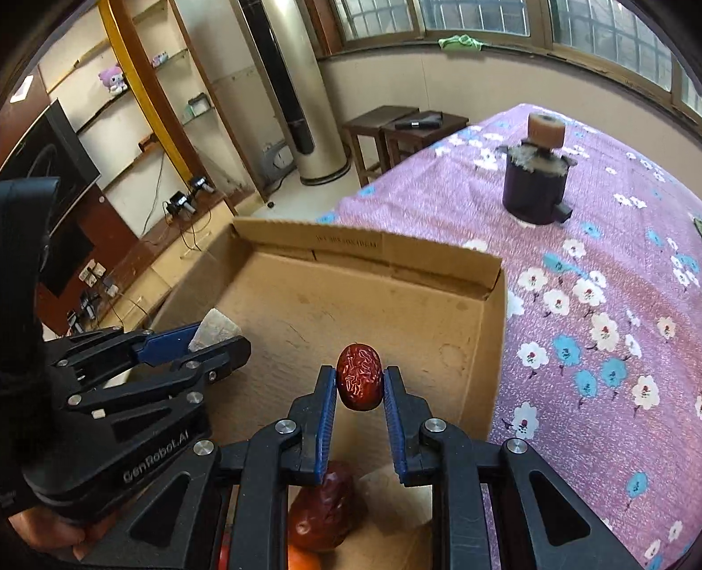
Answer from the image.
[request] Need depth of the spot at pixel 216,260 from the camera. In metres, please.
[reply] 0.198 m
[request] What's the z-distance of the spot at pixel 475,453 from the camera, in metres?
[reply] 0.063 m
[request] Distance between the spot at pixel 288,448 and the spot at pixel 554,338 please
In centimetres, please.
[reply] 16.3 cm
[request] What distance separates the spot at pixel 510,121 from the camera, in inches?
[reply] 13.1 in
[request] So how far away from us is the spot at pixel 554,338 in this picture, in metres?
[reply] 0.136 m
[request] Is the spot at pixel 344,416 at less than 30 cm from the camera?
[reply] yes
